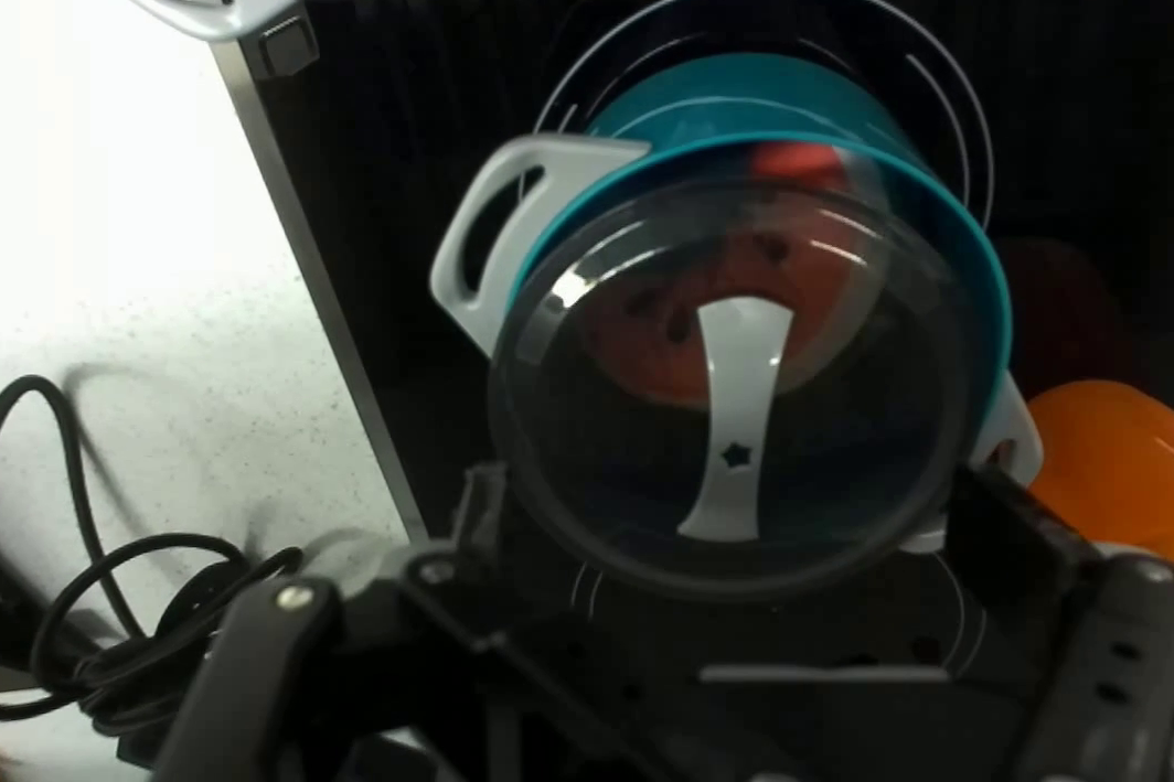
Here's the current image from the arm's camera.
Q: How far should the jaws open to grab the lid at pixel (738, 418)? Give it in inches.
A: 4.0 in
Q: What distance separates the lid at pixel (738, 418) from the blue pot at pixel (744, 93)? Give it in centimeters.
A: 7.0 cm
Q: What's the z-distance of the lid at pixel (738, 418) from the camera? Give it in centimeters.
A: 17.0 cm
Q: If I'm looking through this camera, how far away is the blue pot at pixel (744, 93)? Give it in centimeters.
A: 17.5 cm
